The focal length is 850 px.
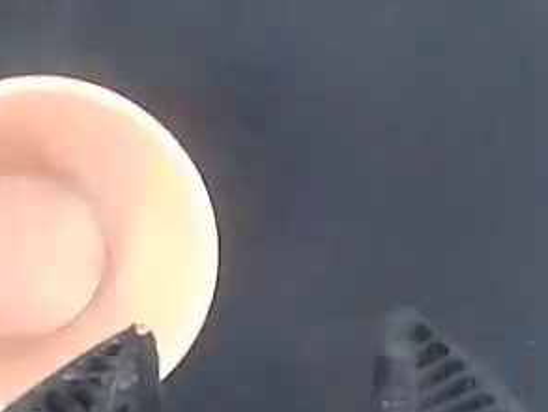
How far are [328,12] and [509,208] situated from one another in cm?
10.7

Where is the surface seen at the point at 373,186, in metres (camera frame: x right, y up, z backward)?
(0.037, 0.007, -0.322)

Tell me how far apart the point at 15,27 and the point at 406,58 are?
145 mm

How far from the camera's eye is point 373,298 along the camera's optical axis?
0.321 metres

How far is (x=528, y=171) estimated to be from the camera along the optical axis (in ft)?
1.141

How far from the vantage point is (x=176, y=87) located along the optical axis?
0.965 feet

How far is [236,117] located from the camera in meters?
0.302

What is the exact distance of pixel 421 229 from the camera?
329 mm

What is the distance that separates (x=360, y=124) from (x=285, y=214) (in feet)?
0.149

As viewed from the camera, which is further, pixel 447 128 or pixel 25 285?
pixel 447 128

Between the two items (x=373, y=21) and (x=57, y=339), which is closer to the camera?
(x=57, y=339)

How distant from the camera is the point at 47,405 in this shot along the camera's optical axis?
0.355 ft

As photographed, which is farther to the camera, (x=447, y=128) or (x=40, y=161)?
(x=447, y=128)

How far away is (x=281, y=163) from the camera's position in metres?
0.308

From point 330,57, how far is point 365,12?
2.3 cm

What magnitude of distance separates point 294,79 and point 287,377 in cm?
10.8

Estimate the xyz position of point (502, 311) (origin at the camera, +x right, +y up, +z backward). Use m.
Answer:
(0.090, -0.042, -0.341)

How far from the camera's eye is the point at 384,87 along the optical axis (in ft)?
1.066

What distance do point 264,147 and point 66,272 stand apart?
0.276ft

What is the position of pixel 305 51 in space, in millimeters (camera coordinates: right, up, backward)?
(12, 57, -313)

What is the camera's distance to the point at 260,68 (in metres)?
0.306
